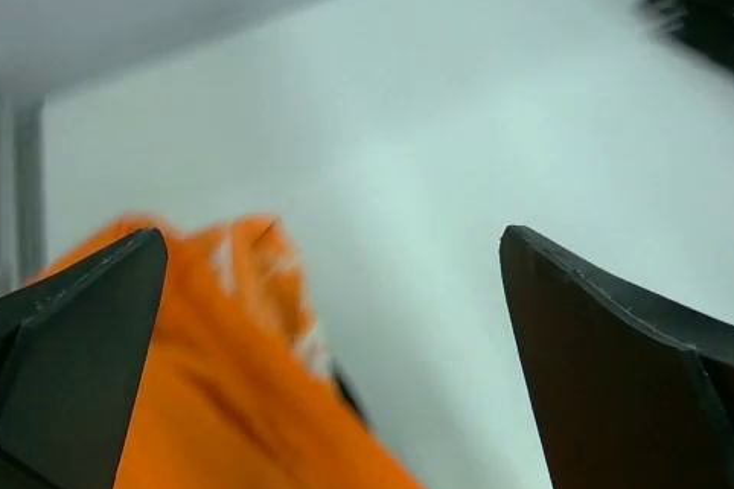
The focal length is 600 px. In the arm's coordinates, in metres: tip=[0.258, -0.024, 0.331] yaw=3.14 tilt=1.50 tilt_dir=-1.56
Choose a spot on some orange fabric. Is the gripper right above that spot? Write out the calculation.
Orange fabric: pixel (212, 410)
Where the gripper would land: (417, 468)
Gap right in the picture ≈ -0.098 m
Gap up in the picture ≈ 0.008 m
Picture right, in the arm's axes = (cos(yaw), sin(yaw)) = (cos(3.14), sin(3.14)) = (-1.000, 0.002)
Picture up, in the arm's axes = (-sin(yaw), cos(yaw)) = (-0.002, -1.000)
Move = gap right * picture right + gap up * picture up = -0.098 * (-1.000, 0.002) + 0.008 * (-0.002, -1.000) = (0.098, -0.008) m
Target = tip + move = (0.258, -0.024) + (0.098, -0.008) = (0.356, -0.032) m
Distance to move = sqrt(0.098^2 + (-0.008)^2) = 0.098 m
Lined up (within 0.02 m)? 0.098 >= 0.02, so no
